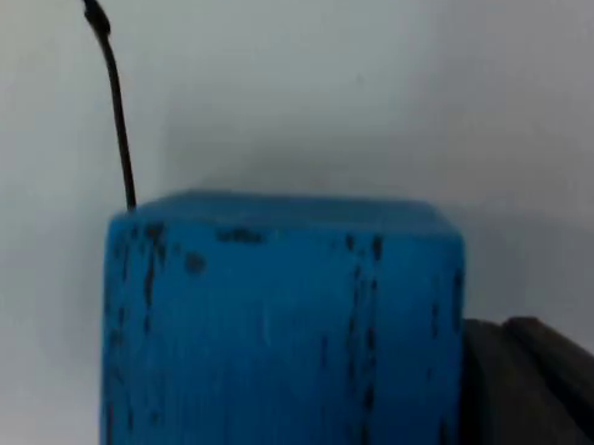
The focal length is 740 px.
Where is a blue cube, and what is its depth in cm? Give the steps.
Location: (292, 321)
Edges: (104, 318), (461, 318)
Size in pixels = 461 - 104 = 357 px
Actual size ≈ 4.7 cm
Depth = focal length · actual size / size in pixels = 740 · 4.7 / 357 = 9.7 cm
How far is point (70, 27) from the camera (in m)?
0.157
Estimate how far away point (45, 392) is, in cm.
16.0
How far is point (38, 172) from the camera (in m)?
0.159
